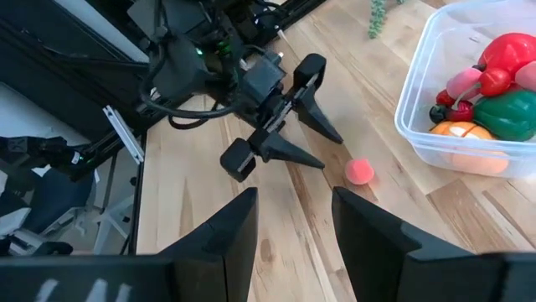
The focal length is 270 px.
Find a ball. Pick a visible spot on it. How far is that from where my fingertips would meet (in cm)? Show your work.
Where the fingertips would meet: at (300, 198), depth ≈ 10.9 cm
Ball: at (360, 171), depth ≈ 32.0 cm
Ahead = object depth - fingertip depth = 32.0 - 10.9 = 21.1 cm
Right of the fingertips ≈ 9.1 cm
Down from the fingertips ≈ 0.5 cm
Total distance = √(ahead² + right² + down²) = √(21.1² + 9.1² + 0.5²) = 23.0 cm
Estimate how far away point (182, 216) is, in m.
0.47
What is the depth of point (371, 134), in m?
0.36
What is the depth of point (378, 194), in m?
0.32
